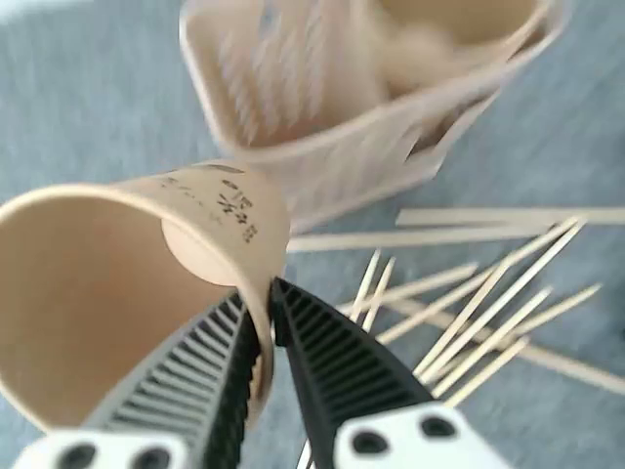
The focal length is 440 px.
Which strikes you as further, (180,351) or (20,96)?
(20,96)

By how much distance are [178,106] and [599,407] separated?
0.361 m

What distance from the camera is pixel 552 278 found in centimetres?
29.6

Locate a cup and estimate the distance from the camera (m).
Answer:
(107, 283), 0.161 m

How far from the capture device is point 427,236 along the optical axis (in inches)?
11.90

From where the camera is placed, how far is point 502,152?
30.4 centimetres

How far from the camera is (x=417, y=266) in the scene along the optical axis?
302 millimetres

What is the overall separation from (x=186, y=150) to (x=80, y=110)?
91 millimetres

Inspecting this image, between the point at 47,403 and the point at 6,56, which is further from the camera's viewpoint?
the point at 6,56

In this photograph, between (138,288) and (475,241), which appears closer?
(138,288)

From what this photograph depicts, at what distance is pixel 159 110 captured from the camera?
0.336 meters

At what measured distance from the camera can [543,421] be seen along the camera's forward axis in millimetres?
288

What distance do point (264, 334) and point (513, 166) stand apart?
25.2 cm

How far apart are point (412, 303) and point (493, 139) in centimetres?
12.6

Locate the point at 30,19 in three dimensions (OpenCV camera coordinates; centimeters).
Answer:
(-22.6, -17.6, 35.3)

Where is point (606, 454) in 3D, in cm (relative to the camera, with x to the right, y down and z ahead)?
(19.2, 14.1, 28.4)

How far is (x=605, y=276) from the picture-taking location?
0.965 ft

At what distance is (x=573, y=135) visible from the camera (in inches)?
11.86

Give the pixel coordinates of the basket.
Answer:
(322,148)
